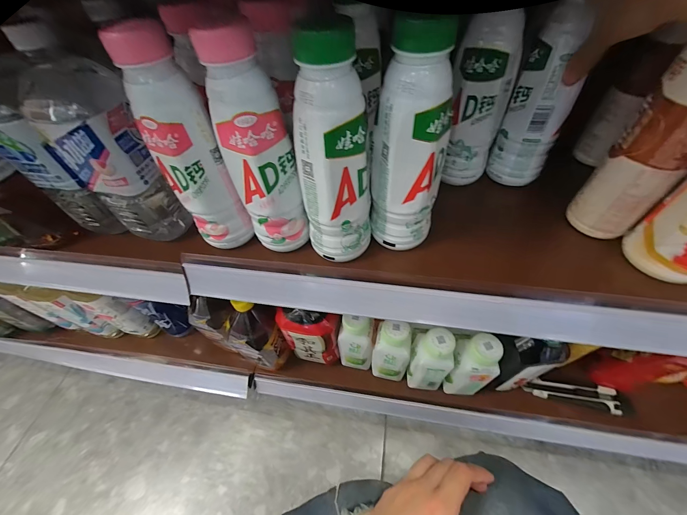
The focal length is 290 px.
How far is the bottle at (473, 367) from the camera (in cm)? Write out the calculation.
Opposite edges: (473, 335), (473, 394)
True size ≈ 9.0 cm
Size in the image = 394 - 335 = 59 px
Distance from the camera = focal length · true size / size in the image = 290 · 9.0 / 59 = 44.2 cm
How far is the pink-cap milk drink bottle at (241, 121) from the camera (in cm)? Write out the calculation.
Opposite edges: (218, 23), (287, 252)
True size ≈ 21.3 cm
Size in the image = √((287 - 218)² + (252 - 23)²) = 239 px
Distance from the camera = focal length · true size / size in the image = 290 · 21.3 / 239 = 25.8 cm
